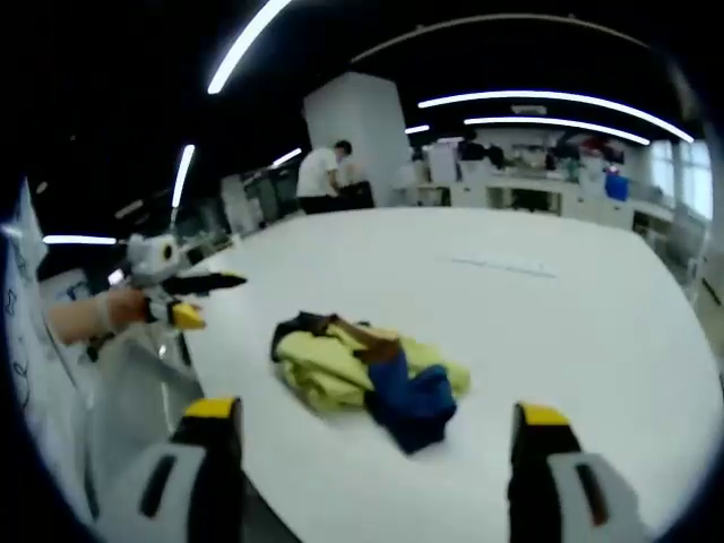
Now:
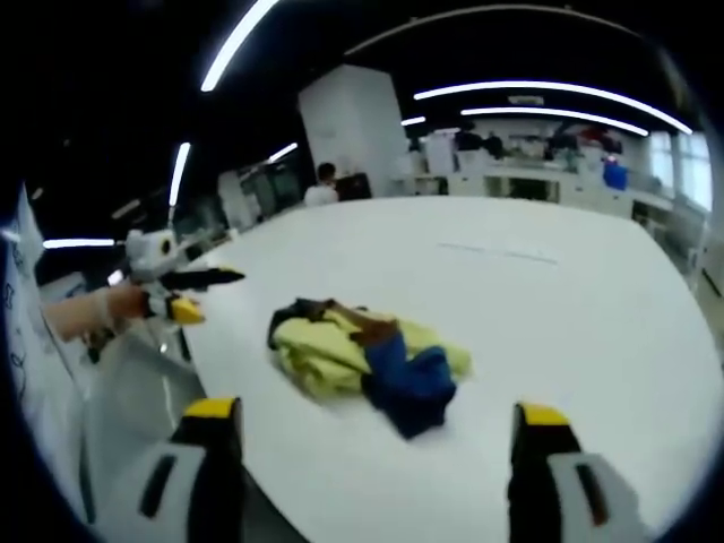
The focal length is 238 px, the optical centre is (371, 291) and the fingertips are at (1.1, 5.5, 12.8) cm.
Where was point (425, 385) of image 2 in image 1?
[427, 404]
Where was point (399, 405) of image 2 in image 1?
[401, 423]
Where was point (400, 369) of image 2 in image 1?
[402, 388]
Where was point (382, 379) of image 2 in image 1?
[385, 397]
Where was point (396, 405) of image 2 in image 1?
[398, 422]
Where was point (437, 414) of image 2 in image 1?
[437, 431]
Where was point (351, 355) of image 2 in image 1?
[354, 372]
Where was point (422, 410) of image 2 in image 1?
[423, 427]
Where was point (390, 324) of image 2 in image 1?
[394, 342]
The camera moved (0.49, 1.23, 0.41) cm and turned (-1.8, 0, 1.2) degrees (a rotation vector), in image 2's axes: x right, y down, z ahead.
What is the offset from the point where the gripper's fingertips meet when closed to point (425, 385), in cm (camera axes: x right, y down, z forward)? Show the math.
Same point in image 1: (427, 404)
Lens distortion: small
Without the rotation = (427, 404) rotated by (1.8, 0, -1.2) degrees = (428, 394)
Parallax in y = 394 − 385 = 9 px, too small to triangulate
Depth by eye ≈ 18.8 cm
Right of the camera ≈ 4.6 cm
Down from the camera ≈ 8.0 cm
From the fingertips = (right, down, depth) − fingertips = (4.6, 8.0, 18.8) − (1.1, 5.5, 12.8) = (3.5, 2.5, 6.0) cm
Is that point where the fingertips would close? no
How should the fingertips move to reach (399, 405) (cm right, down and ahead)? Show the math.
Same point in image 1: (401, 423)
Lens distortion: too large to triangulate
Depth by eye ≈ 19.8 cm
Right of the camera ≈ 2.5 cm
Down from the camera ≈ 10.4 cm
From the fingertips = (right, down, depth) − fingertips = (2.5, 10.4, 19.8) − (1.1, 5.5, 12.8) = (1.4, 4.9, 7.0) cm
Is that point where the fingertips would close? no
